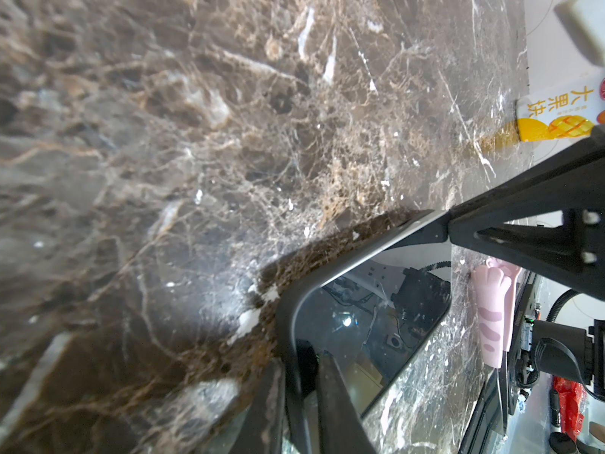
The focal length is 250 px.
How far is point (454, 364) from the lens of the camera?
219 mm

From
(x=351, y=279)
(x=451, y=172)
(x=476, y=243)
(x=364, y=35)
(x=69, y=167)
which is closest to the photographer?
(x=69, y=167)

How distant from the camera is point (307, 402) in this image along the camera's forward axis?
0.321 ft

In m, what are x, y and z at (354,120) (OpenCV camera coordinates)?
(0.026, -0.051, 0.130)

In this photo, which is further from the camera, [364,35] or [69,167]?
[364,35]

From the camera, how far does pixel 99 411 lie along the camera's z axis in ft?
0.209

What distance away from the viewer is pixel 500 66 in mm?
320

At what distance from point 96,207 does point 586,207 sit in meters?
0.191

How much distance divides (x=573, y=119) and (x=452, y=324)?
0.331 metres

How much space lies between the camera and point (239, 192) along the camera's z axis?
3.49 inches

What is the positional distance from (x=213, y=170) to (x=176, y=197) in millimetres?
14

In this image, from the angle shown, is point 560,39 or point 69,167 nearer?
point 69,167

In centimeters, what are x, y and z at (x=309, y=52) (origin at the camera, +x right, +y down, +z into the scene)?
(0.3, -7.1, 11.0)

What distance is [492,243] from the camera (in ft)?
0.513

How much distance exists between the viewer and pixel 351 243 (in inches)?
5.08

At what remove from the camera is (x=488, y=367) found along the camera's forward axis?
0.281 m

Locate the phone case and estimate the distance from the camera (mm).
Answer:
(281, 318), 91 mm

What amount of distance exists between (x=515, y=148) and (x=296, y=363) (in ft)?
1.476
